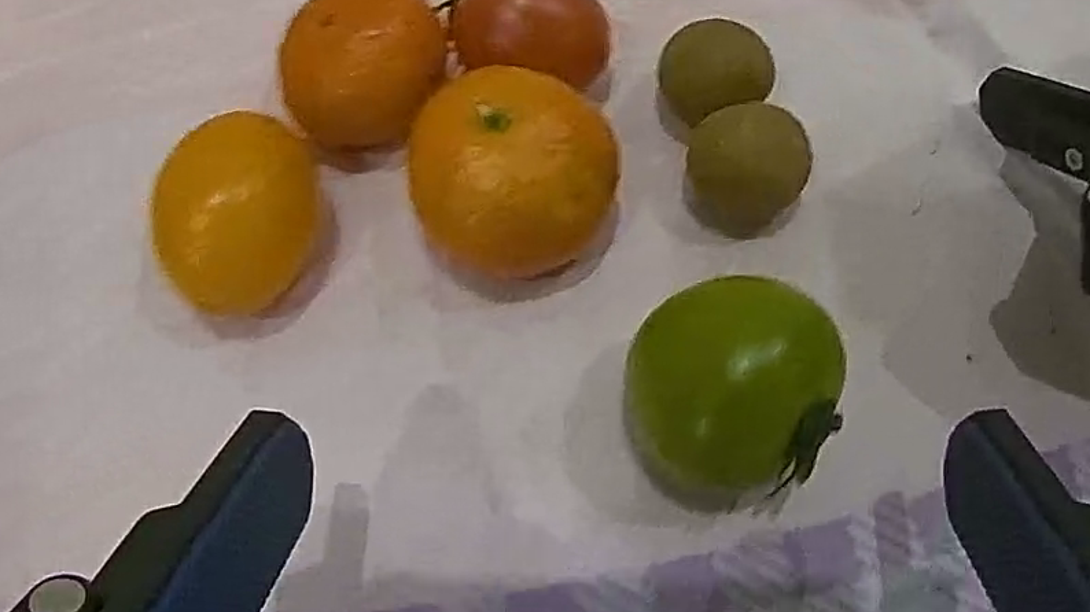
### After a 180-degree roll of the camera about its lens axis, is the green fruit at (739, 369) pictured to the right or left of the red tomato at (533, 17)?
Left.

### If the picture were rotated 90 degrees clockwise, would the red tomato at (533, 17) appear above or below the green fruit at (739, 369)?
Above.

